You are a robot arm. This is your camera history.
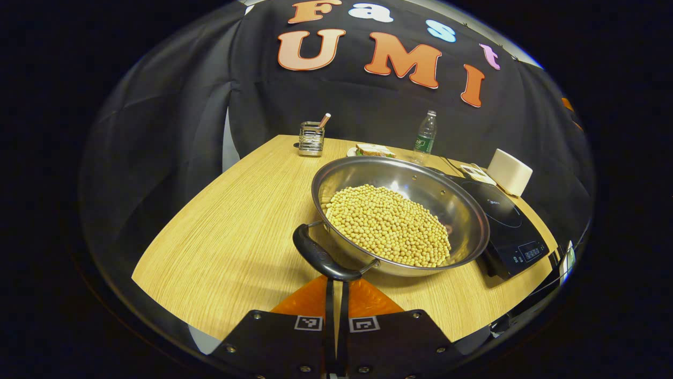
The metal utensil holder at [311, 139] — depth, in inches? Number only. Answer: 18.3
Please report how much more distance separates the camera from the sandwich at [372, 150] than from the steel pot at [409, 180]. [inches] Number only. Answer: 5.7
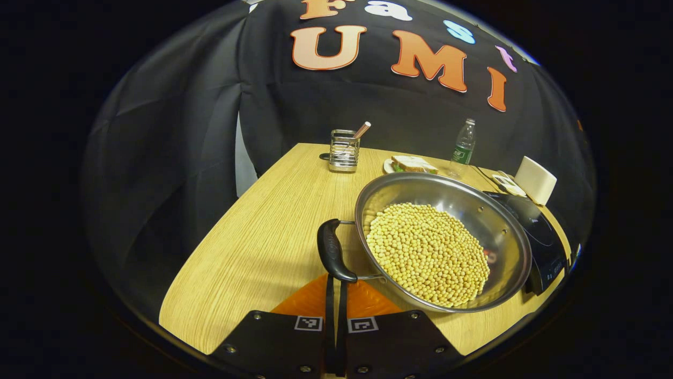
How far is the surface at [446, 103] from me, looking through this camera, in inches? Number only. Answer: 20.4
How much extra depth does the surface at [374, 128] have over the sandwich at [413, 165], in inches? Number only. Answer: 10.1
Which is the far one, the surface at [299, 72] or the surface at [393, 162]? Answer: surface at [299, 72]
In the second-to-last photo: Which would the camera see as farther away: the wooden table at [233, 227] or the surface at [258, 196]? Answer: surface at [258, 196]
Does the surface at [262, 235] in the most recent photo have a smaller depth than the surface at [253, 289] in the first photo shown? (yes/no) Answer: No.
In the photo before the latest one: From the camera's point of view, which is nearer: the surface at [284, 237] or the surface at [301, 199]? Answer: surface at [284, 237]
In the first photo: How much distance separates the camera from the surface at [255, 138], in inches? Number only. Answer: 30.8
